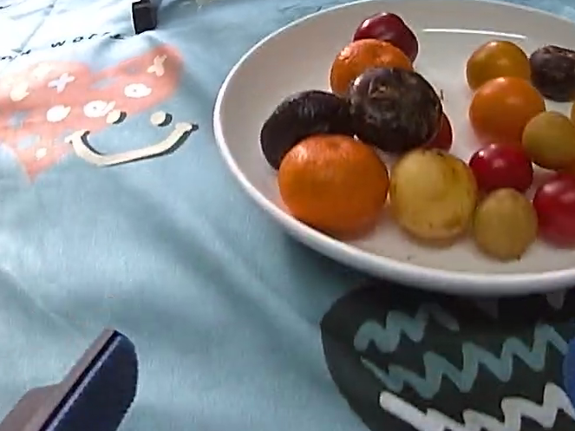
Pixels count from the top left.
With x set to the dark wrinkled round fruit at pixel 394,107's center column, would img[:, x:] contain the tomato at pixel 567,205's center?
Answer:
yes
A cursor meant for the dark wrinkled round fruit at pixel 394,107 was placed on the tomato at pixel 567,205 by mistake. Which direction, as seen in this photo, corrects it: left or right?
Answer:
left
